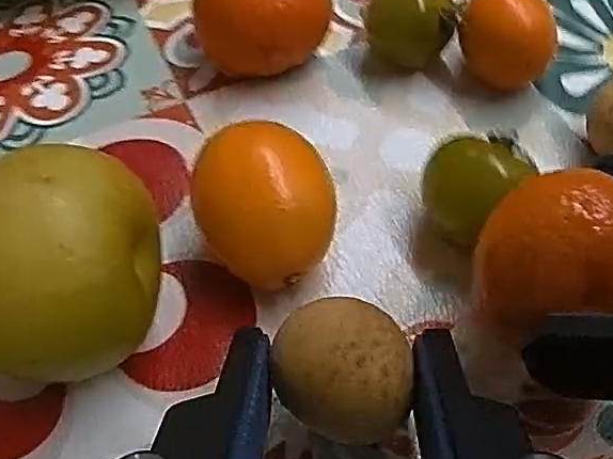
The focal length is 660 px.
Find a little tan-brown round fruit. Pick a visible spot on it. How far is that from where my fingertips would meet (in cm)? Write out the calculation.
Where the fingertips would meet: at (339, 352), depth ≈ 13.1 cm
Little tan-brown round fruit: at (339, 353), depth ≈ 11.0 cm
Forward = object depth - fingertip depth = 11.0 - 13.1 = -2.1 cm
Right of the fingertips ≈ 0.0 cm
Down from the fingertips ≈ -0.5 cm
Straight-line distance = √(forward² + right² + down²) = √((-2.1)² + 0.0² + (-0.5)²) = 2.2 cm
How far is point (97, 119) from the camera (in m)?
0.186
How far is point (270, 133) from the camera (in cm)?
14.7
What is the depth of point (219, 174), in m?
0.140
